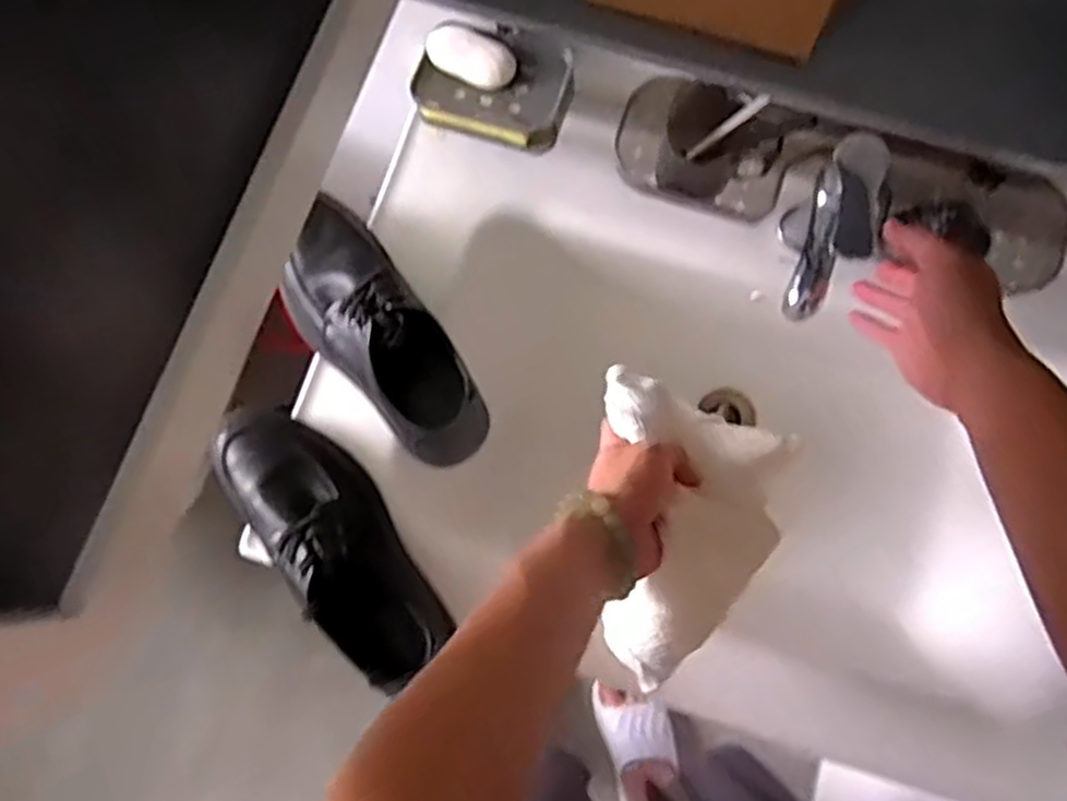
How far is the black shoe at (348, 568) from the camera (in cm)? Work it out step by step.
Opposite edges: (234, 414), (412, 680)
True span across the view: about 25.3 cm
Apparent span = sqrt((412 - 234)^2 + (680 - 414)^2) = 320 px
Focal length: about 840 px
Distance from the camera = focal length * true span / apparent span = 840 * 25.3 / 320 = 66.4 cm
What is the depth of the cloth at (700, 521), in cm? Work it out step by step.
Opposite edges: (649, 377), (645, 694)
True span across the view: about 22.9 cm
Apparent span = sqrt((649 - 645)^2 + (694 - 377)^2) = 317 px
Distance from the camera = focal length * true span / apparent span = 840 * 22.9 / 317 = 60.7 cm
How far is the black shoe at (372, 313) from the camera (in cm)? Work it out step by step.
Opposite edges: (299, 233), (466, 461)
True span across the view: about 23.8 cm
Apparent span = sqrt((466 - 299)^2 + (461 - 233)^2) = 283 px
Distance from the camera = focal length * true span / apparent span = 840 * 23.8 / 283 = 70.6 cm
